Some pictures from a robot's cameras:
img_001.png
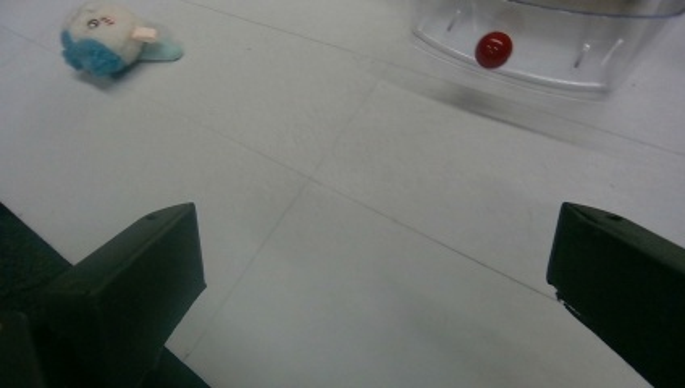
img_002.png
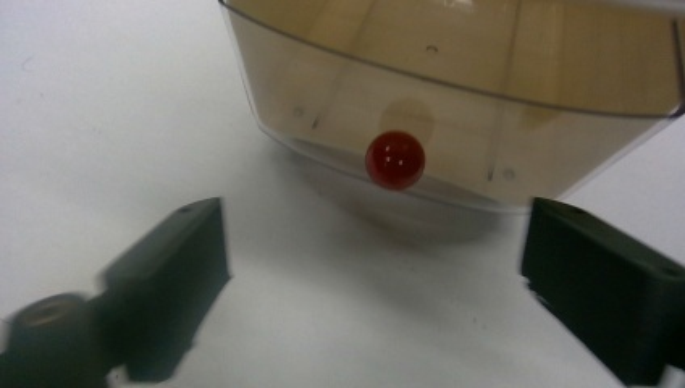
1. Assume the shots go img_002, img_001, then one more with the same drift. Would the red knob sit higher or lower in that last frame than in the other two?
higher
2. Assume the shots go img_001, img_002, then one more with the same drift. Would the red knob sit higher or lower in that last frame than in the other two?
lower
